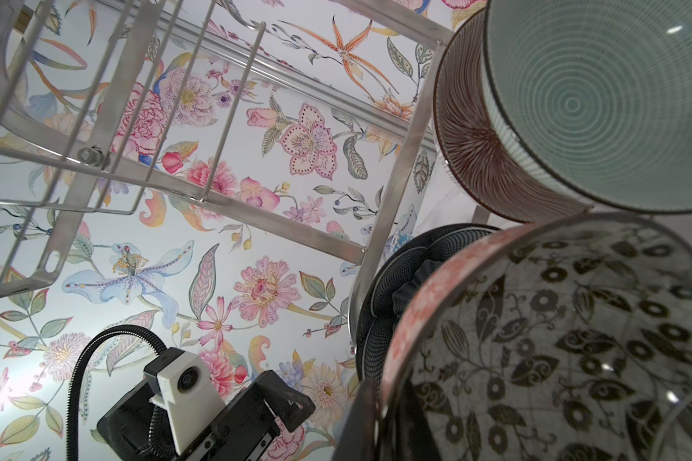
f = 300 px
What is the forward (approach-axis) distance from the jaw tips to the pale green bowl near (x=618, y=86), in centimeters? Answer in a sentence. Looking down the gripper's axis, the fingertips are behind the pale green bowl near (x=618, y=86) by 8.7 centimeters.
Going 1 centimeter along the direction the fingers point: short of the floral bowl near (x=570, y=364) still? yes
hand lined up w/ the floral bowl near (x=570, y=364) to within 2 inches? no
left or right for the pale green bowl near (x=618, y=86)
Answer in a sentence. The pale green bowl near (x=618, y=86) is positioned to the gripper's right.
